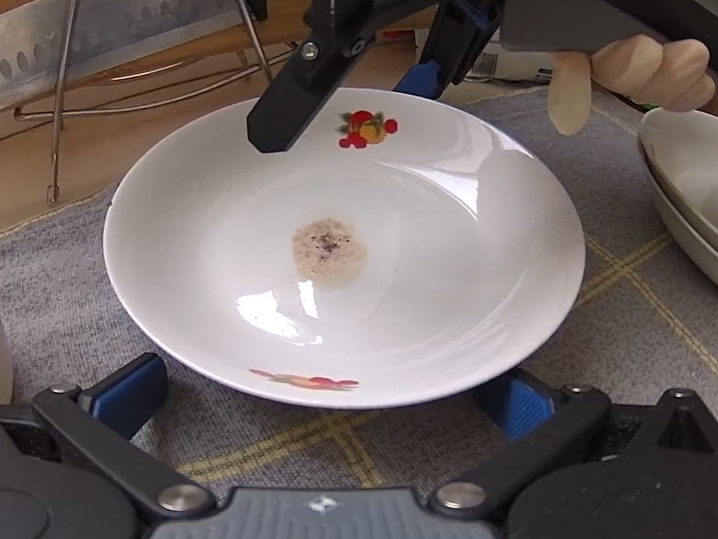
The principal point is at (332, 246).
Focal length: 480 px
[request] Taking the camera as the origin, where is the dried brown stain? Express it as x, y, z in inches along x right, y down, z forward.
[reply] 0.1, 0.1, 7.5
